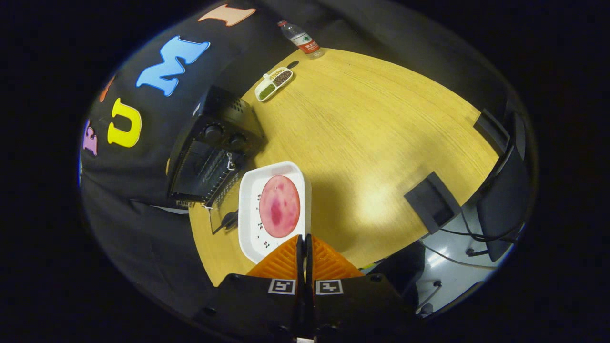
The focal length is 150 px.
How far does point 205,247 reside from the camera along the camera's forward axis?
1.644 feet

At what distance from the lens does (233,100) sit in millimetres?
358

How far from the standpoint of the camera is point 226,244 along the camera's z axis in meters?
0.381

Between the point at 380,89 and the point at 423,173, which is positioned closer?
the point at 423,173

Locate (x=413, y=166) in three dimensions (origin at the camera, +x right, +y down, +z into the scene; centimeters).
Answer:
(14.6, -1.3, 17.9)

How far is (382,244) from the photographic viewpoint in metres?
0.173

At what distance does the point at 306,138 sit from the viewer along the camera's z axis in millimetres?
308

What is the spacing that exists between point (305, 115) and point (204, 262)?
88.6 cm

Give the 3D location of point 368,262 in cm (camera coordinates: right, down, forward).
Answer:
(8.6, 14.8, 17.3)

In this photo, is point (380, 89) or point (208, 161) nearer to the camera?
point (380, 89)

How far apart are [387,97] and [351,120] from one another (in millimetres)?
92

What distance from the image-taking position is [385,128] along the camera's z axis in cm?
21.7

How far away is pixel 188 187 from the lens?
0.394 meters

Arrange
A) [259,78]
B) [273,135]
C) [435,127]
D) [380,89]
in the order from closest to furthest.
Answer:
[435,127] → [380,89] → [273,135] → [259,78]

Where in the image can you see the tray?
(251,209)

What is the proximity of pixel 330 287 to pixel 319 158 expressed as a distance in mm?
241

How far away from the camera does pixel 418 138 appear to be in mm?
181

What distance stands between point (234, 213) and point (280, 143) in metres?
0.222
